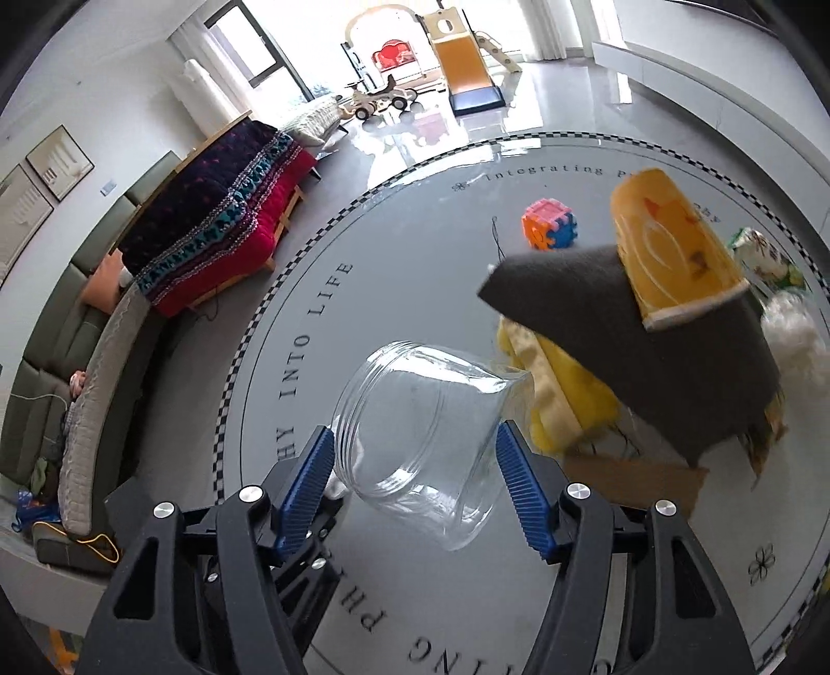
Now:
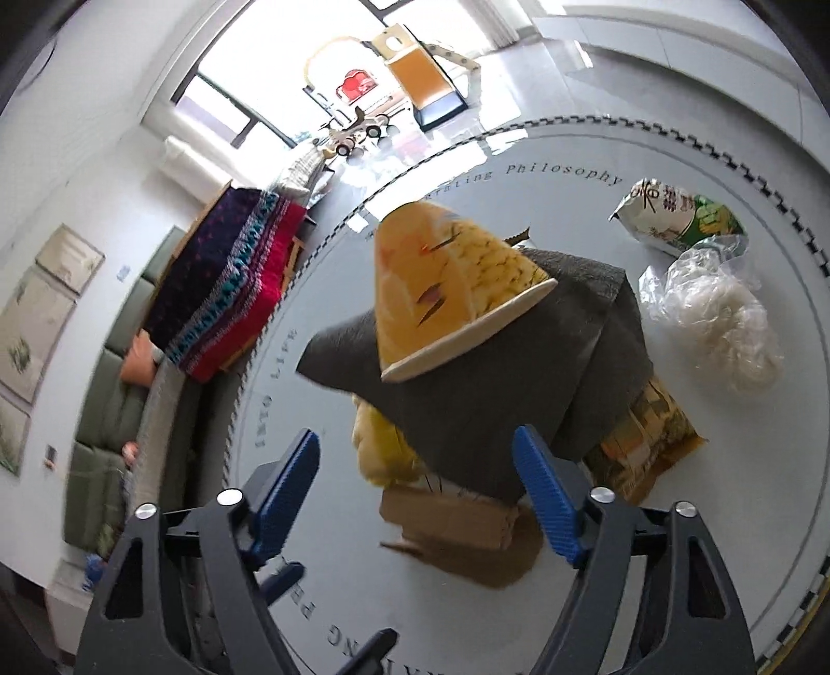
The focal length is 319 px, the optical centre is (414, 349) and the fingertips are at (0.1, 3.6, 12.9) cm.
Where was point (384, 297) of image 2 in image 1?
[653, 244]
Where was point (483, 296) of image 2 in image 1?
[727, 275]
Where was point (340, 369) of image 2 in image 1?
[561, 307]
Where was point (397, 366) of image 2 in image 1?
[678, 310]
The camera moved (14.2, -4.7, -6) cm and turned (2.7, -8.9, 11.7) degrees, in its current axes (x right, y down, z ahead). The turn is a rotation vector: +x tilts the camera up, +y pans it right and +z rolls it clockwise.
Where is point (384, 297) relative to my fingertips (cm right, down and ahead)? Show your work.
In image 1: (653, 244)
Lens distortion: too large to triangulate
Depth ≈ 16.5 cm
Right of the camera = (x − centre x) × depth ÷ focal length = (384 − 414) × 16.5 ÷ 319 = -1.6 cm
Down from the camera = (y − centre y) × depth ÷ focal length = (297 − 349) × 16.5 ÷ 319 = -2.7 cm
Offset = (right, down, depth) − fingertips = (-1.6, -2.7, 16.5) − (0.1, 3.6, 12.9) = (-1.7, -6.3, 3.6) cm
Between the fingers? no
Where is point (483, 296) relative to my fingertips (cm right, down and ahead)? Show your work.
In image 1: (727, 275)
Lens distortion: too large to triangulate
Depth ≈ 14.1 cm
Right of the camera = (x − centre x) × depth ÷ focal length = (483 − 414) × 14.1 ÷ 319 = 3.0 cm
Down from the camera = (y − centre y) × depth ÷ focal length = (296 − 349) × 14.1 ÷ 319 = -2.3 cm
Offset = (right, down, depth) − fingertips = (3.0, -2.3, 14.1) − (0.1, 3.6, 12.9) = (2.9, -5.9, 1.2) cm
Between the fingers? no
